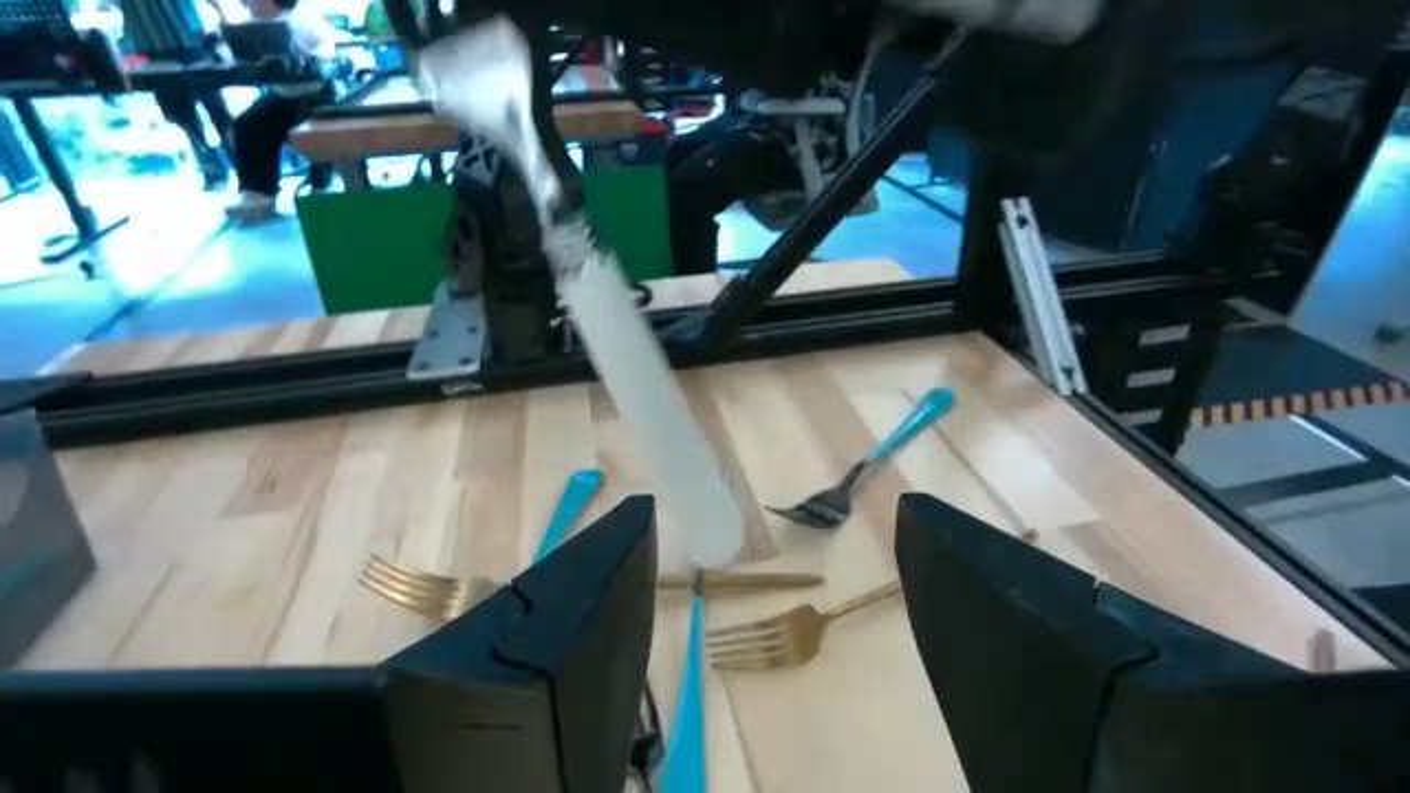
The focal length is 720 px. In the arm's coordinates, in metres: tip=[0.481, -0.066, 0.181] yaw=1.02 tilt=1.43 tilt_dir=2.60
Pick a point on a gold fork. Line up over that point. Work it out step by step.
Gold fork: at (776, 642)
Where the gripper would land: below the image
Error right in the image ≈ 0.011 m
Error up in the image ≈ 0.142 m
Image right, in the arm's axes = (cos(yaw), sin(yaw)) = (cos(1.02), sin(1.02)) = (0.523, 0.852)
Image up, in the arm's axes = (-sin(yaw), cos(yaw)) = (-0.852, 0.523)
Move = error right × image right + error up × image up = 0.011 × (0.523, 0.852) + 0.142 × (-0.852, 0.523) = (-0.115, 0.084) m
Target = tip + move = (0.481, -0.066) + (-0.115, 0.084) = (0.366, 0.018) m
Length of the move = √((-0.115)² + 0.084²) = 0.142 m
Lined up before moving (within 0.02 m)? 0.142 ≥ 0.02, so no
